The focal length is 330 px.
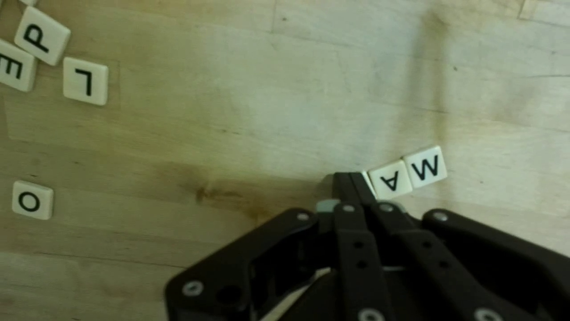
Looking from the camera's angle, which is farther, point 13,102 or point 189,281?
point 13,102

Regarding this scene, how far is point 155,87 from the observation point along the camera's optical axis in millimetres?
158

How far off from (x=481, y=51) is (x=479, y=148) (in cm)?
4.8

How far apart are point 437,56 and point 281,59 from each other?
73 millimetres

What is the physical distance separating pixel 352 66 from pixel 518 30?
7.7 centimetres

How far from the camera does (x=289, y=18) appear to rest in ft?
0.485

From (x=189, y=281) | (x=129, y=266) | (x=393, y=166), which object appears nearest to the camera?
(x=189, y=281)

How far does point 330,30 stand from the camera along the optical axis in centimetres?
15.0

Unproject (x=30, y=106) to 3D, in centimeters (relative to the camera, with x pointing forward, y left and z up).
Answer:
(16.1, 12.6, 2.7)

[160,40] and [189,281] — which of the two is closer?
[189,281]

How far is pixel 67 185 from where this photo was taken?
17.6 cm

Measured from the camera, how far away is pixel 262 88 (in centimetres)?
15.9

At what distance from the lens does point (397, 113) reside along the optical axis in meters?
0.163

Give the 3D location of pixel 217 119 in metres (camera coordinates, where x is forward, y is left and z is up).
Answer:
(0.164, 0.035, 0.021)

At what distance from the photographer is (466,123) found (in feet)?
0.542

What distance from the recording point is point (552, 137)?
168 millimetres

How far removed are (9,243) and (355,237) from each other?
0.662ft

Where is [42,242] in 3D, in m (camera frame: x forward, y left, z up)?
(0.188, 0.141, -0.046)

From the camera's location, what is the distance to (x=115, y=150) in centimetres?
16.9

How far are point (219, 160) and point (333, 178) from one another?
0.060m

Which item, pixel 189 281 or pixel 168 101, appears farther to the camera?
pixel 168 101

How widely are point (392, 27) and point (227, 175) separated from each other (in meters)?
0.108

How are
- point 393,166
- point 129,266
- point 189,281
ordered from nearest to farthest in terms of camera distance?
point 189,281
point 393,166
point 129,266
